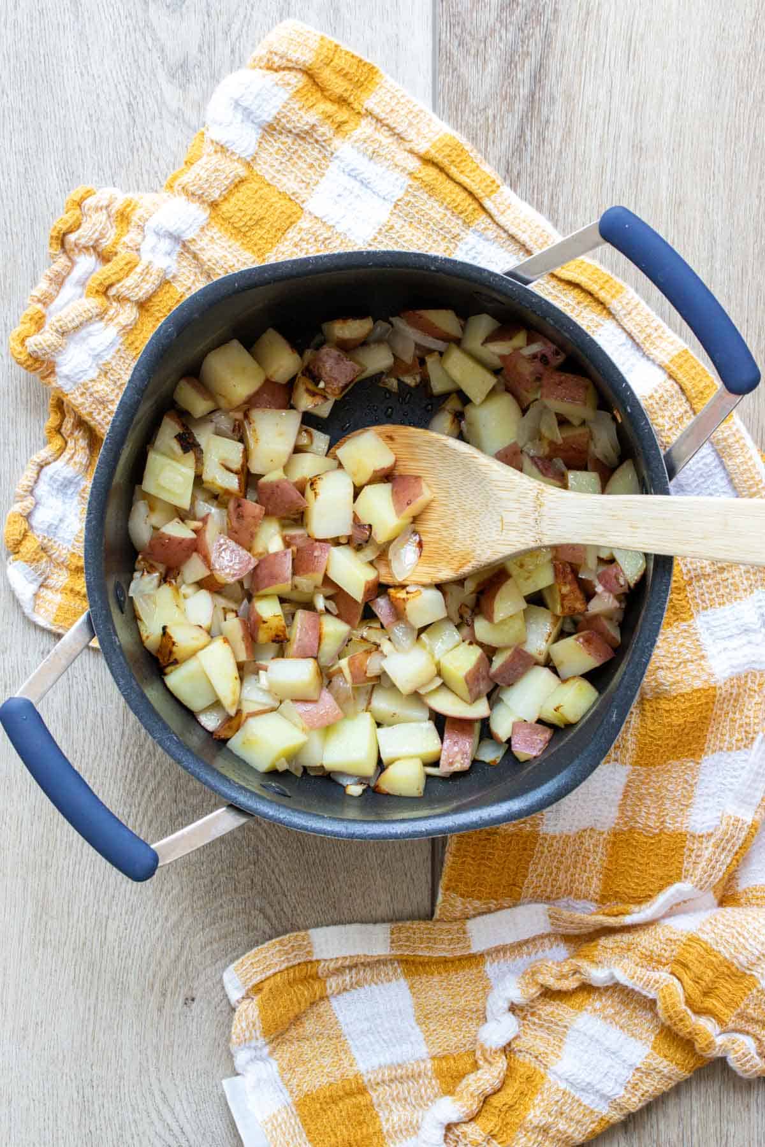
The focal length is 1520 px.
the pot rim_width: 9.4 inches.
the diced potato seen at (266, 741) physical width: 1.0 inches.
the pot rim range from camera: 23.7 inches.
